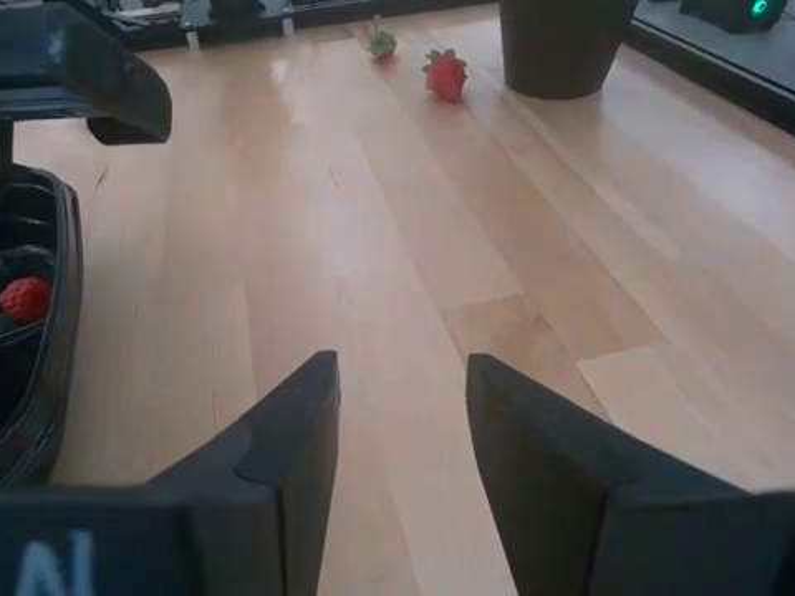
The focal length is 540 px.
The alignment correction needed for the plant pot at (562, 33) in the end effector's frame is 0.139 m right and 0.100 m up.
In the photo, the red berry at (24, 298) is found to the left of the gripper.
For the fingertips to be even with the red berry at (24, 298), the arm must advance 0.156 m.
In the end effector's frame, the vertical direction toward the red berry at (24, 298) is down.
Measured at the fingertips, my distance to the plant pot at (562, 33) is 0.384 m.
